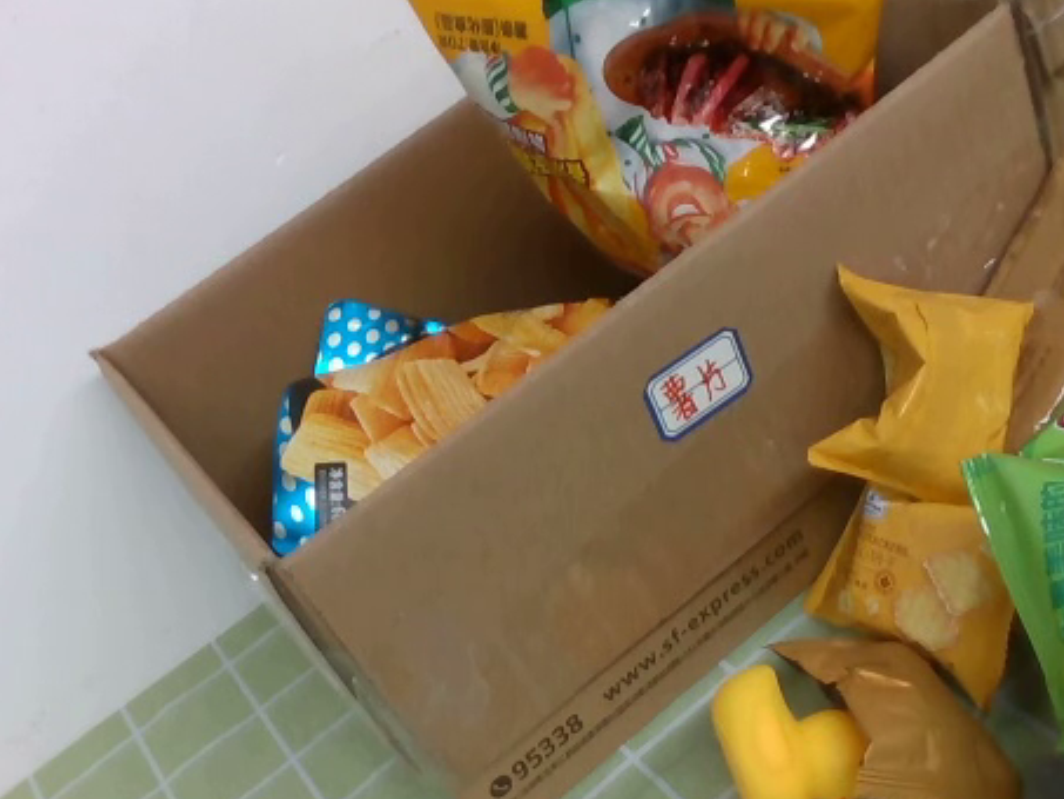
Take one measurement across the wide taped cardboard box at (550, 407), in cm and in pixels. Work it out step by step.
Actual size ≈ 30.0 cm
Endpoints: (286, 608), (1020, 52)
Apparent size = √((1020 - 286)² + (608 - 52)²) = 921 px
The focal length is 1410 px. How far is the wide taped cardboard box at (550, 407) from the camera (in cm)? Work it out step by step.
Distance = focal length × actual size / apparent size = 1410 × 30.0 / 921 = 45.9 cm
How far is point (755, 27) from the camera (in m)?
0.445
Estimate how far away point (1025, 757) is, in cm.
43.6
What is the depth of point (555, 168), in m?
0.503
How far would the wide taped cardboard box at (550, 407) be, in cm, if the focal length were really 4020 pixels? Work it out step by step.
Distance = focal length × actual size / apparent size = 4020 × 30.0 / 921 = 130.9 cm
